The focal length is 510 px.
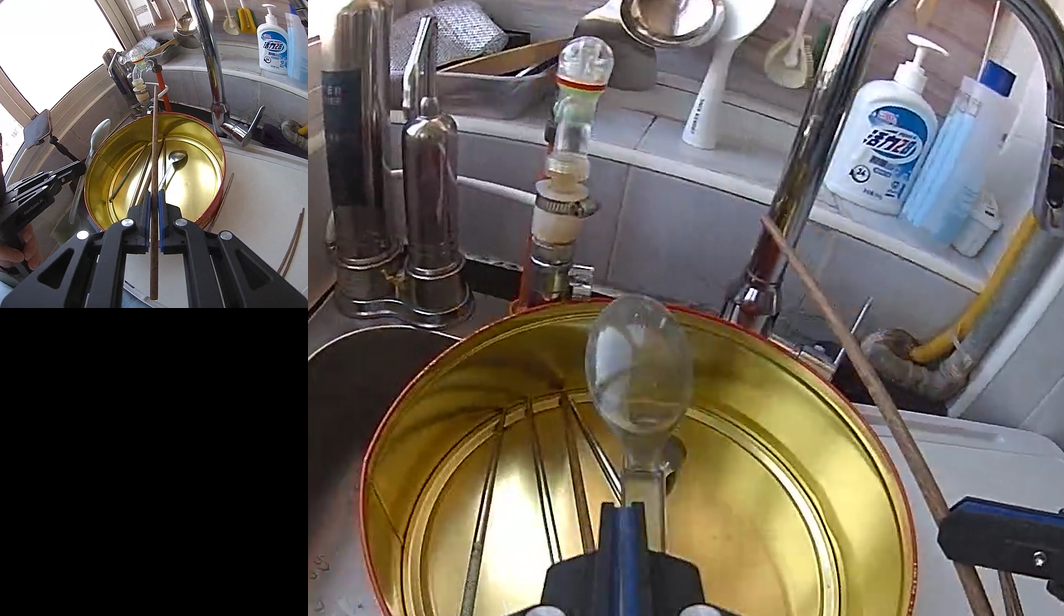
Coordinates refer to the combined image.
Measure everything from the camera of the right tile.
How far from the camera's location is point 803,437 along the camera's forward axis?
0.33m

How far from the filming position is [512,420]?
31.7 centimetres

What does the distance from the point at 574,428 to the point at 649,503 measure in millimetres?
212

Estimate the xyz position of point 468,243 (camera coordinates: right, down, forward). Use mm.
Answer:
(-234, -77, 521)

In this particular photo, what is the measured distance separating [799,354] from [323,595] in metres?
0.38

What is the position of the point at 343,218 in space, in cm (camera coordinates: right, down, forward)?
(-28.6, -9.0, 36.0)

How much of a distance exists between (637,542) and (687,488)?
0.742 feet

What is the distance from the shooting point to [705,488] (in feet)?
1.03

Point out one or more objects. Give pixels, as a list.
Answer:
- brown chopstick [918,460]
- clear plastic spoon [639,382]
- tap [1060,56]

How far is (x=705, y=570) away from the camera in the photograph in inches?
10.56

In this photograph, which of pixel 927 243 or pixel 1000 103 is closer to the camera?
pixel 1000 103

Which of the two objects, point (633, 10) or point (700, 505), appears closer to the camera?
point (700, 505)

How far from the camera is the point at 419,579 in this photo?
213mm

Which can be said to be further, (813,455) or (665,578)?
(813,455)

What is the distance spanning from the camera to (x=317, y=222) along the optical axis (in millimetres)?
402

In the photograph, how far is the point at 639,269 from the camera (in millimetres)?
520

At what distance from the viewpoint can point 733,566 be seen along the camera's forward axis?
0.899 feet

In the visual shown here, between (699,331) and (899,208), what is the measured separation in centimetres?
31.6
